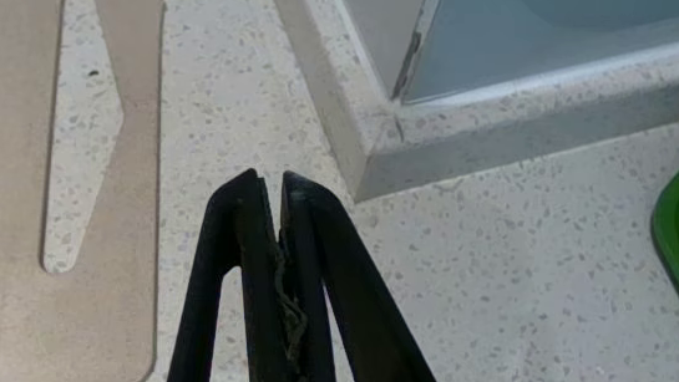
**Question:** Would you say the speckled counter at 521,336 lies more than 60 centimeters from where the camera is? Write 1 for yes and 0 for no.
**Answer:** 0

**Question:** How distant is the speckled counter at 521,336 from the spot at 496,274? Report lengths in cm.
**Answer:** 2.8 centimeters

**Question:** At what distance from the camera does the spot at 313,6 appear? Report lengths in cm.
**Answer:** 35.8 centimeters

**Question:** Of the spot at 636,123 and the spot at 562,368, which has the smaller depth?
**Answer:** The spot at 562,368

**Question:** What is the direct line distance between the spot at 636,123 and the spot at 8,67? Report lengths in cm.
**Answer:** 29.0 centimeters

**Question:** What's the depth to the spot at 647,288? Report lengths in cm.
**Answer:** 35.9 centimeters

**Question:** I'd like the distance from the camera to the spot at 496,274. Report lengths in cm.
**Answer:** 35.2 centimeters

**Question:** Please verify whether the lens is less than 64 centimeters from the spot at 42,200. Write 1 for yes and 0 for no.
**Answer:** 1

